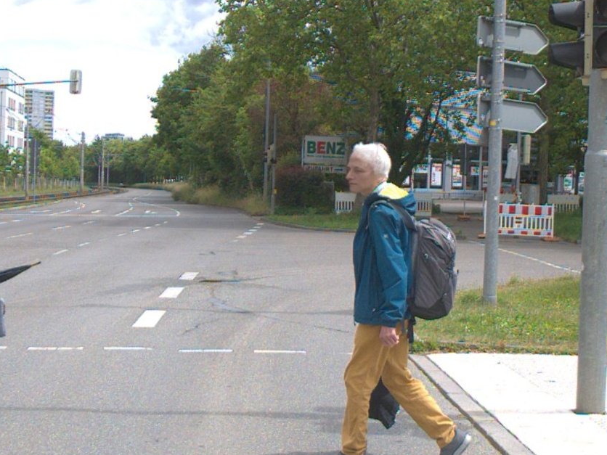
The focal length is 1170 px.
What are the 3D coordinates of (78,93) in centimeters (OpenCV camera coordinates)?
(-1016, -578, 5246)

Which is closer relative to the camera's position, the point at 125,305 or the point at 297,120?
the point at 125,305

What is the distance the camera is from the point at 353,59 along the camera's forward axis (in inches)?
1781

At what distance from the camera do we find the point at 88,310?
1385 cm

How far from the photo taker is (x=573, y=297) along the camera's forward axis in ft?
49.8

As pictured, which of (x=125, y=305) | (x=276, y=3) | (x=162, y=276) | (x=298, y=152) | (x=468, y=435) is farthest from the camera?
(x=298, y=152)

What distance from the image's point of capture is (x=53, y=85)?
2054 inches

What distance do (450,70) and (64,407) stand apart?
1526 inches

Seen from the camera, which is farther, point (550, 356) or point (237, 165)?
point (237, 165)

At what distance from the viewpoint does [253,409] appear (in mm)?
8266

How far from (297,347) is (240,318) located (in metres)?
2.34

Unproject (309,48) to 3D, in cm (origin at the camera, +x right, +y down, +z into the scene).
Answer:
(24, -682, 4655)

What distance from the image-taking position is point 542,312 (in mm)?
13402

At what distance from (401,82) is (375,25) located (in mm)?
4267

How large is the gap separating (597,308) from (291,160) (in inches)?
1643

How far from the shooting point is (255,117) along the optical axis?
59.4 m

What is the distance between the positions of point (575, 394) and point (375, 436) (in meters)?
2.81

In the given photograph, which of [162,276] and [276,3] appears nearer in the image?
[162,276]

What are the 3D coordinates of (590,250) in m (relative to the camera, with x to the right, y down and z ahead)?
(7.46, 0.58, 30.68)

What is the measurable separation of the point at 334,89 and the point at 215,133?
2244cm

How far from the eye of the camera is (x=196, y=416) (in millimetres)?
7902

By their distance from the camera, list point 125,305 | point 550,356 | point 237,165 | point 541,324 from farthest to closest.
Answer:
point 237,165 → point 125,305 → point 541,324 → point 550,356

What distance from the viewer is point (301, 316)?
13.8 metres
